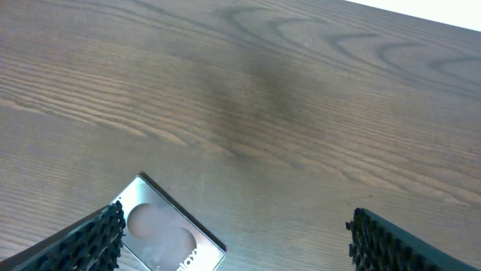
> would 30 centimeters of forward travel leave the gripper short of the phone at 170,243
No
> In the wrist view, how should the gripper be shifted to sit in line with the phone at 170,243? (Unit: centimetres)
Left: 9.3 centimeters; down: 19.4 centimeters
